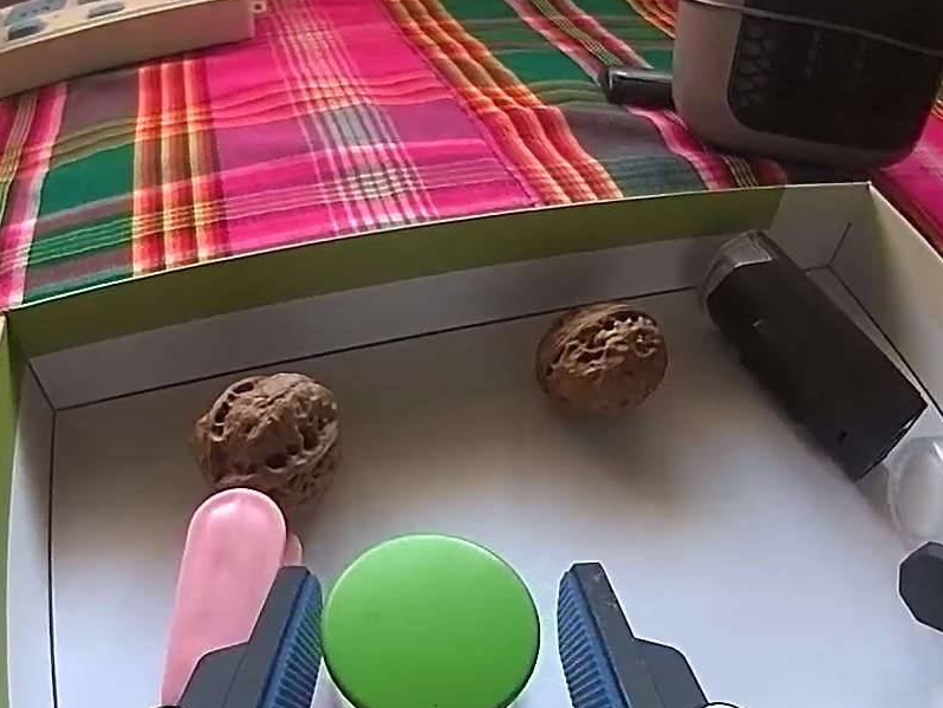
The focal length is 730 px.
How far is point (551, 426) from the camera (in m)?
0.169
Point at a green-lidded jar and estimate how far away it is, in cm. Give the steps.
Position in the image: (434, 632)
Edges: (326, 600), (518, 696)
Apparent span = √((518 − 326)² + (696 − 600)²) = 215 px
Physical span ≈ 3.3 cm
Distance = focal length × physical span / apparent span = 730 × 3.3 / 215 = 11.2 cm
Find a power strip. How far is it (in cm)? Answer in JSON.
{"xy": [197, 4], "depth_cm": 28.5}
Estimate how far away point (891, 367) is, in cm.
15.0
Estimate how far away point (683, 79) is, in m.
0.240
